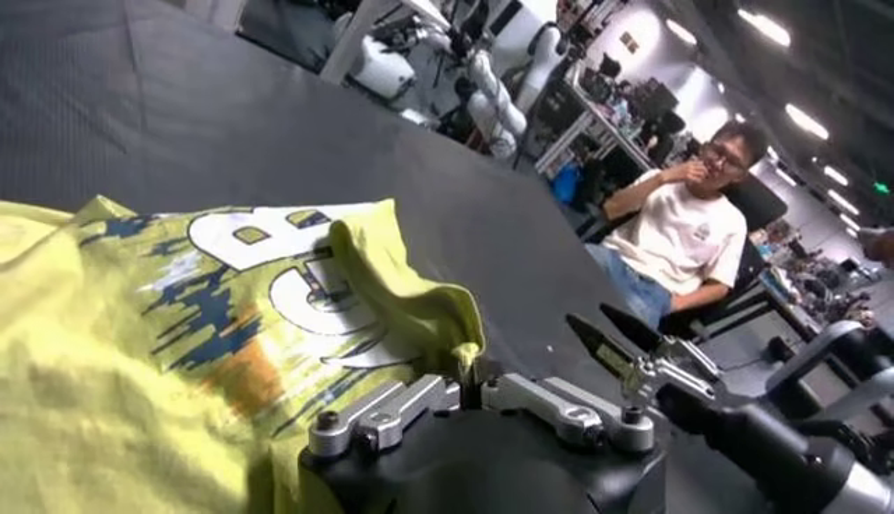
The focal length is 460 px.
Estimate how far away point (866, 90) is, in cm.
457.7
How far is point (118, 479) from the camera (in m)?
0.173
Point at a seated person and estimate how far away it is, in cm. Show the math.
Position in the image: (683, 231)
Endpoints: (662, 169), (732, 288)
Size in pixels = √((732 - 662)² + (288 - 169)²) = 138 px
Actual size ≈ 44.5 cm
Depth = focal length · actual size / size in pixels = 460 · 44.5 / 138 = 148.3 cm
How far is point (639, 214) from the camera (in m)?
1.566
